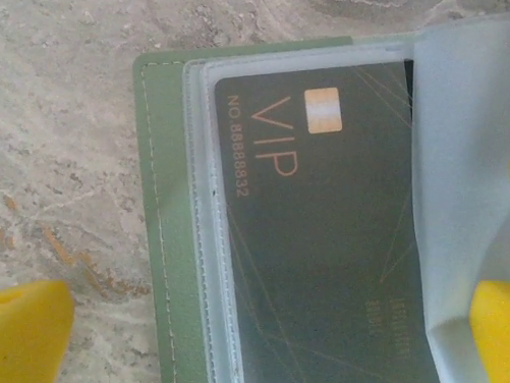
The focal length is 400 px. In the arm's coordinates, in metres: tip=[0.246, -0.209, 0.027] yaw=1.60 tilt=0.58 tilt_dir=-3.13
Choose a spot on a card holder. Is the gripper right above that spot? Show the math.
Card holder: pixel (163, 244)
Going straight down, the gripper lands at: (270, 300)
Error right in the image ≈ -0.027 m
Error up in the image ≈ 0.014 m
Image right, in the arm's axes = (cos(yaw), sin(yaw)) = (cos(1.60), sin(1.60)) = (-0.029, 1.000)
Image up, in the arm's axes = (-sin(yaw), cos(yaw)) = (-1.000, -0.029)
Move = error right * image right + error up * image up = -0.027 * (-0.029, 1.000) + 0.014 * (-1.000, -0.029) = (-0.013, -0.027) m
Target = tip + move = (0.246, -0.209) + (-0.013, -0.027) = (0.233, -0.236) m
Distance to move = sqrt((-0.013)^2 + (-0.027)^2) = 0.030 m
Lined up (within 0.02 m)? 0.030 >= 0.02, so no
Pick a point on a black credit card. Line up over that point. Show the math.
Black credit card: pixel (331, 255)
Going straight down, the gripper lands at: (270, 300)
Error right in the image ≈ 0.015 m
Error up in the image ≈ 0.012 m
Image right, in the arm's axes = (cos(yaw), sin(yaw)) = (cos(1.60), sin(1.60)) = (-0.029, 1.000)
Image up, in the arm's axes = (-sin(yaw), cos(yaw)) = (-1.000, -0.029)
Move = error right * image right + error up * image up = 0.015 * (-0.029, 1.000) + 0.012 * (-1.000, -0.029) = (-0.012, 0.015) m
Target = tip + move = (0.246, -0.209) + (-0.012, 0.015) = (0.234, -0.194) m
Distance to move = sqrt((-0.012)^2 + 0.015^2) = 0.019 m
Lined up to begin with (within 0.02 m)? 0.019 < 0.02, so yes
